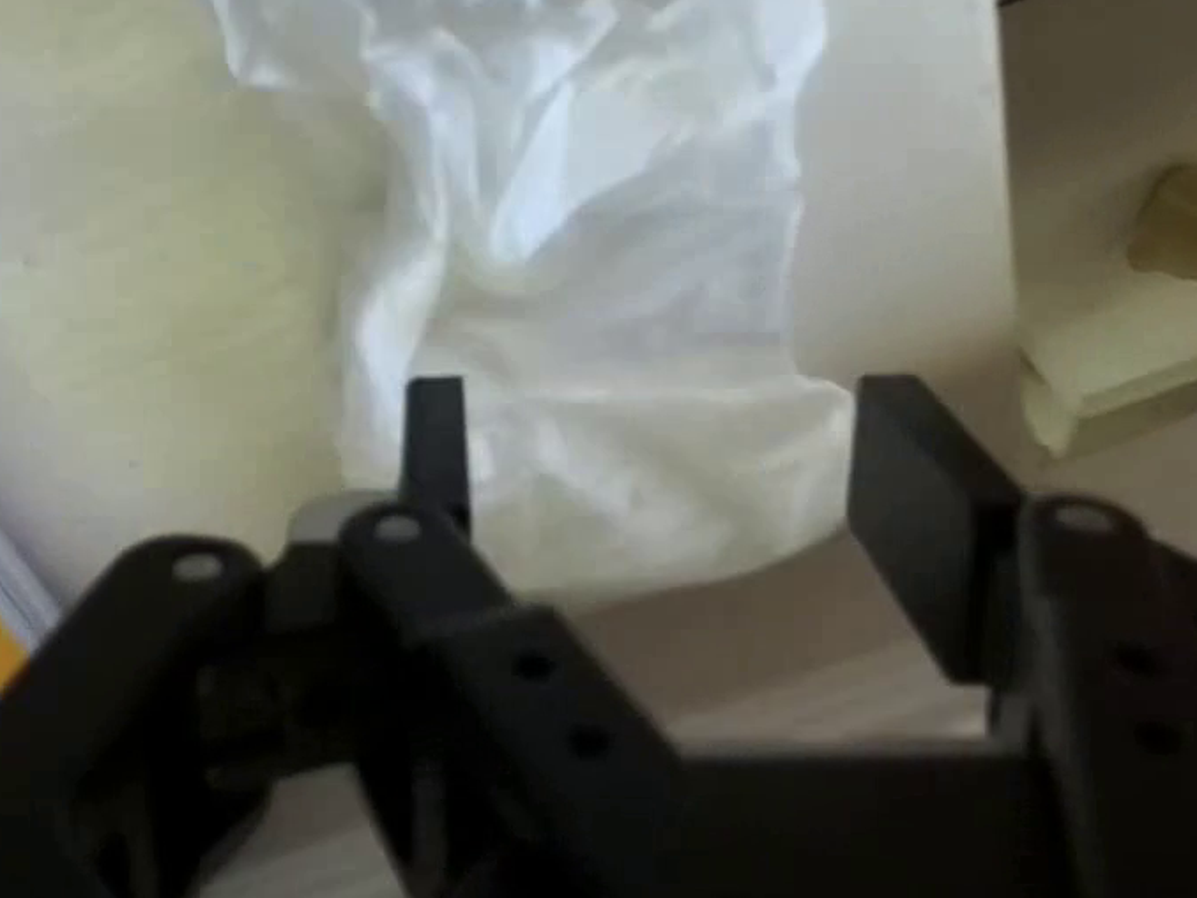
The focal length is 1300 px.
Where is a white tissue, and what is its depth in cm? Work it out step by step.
Pixel: (540, 101)
Opposite edges: (322, 167), (823, 4)
Size in the image = sqrt((823 - 322)^2 + (167 - 4)^2) = 527 px
Actual size: about 9.0 cm
Distance = focal length * actual size / size in the image = 1300 * 9.0 / 527 = 22.2 cm
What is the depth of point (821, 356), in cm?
27.6
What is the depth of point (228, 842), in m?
0.12
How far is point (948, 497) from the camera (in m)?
0.14
